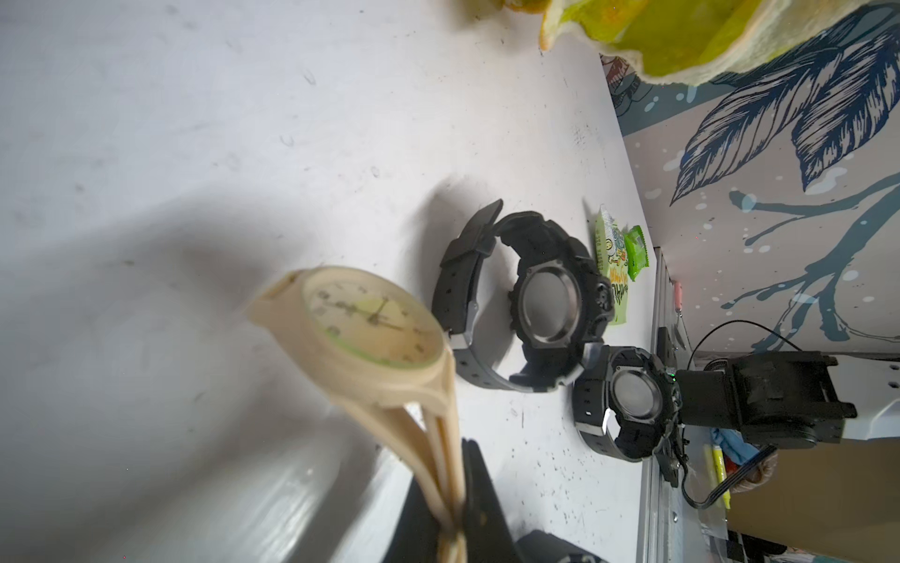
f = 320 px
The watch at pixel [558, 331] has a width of 7.2 cm.
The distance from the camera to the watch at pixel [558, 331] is 14.1 cm.
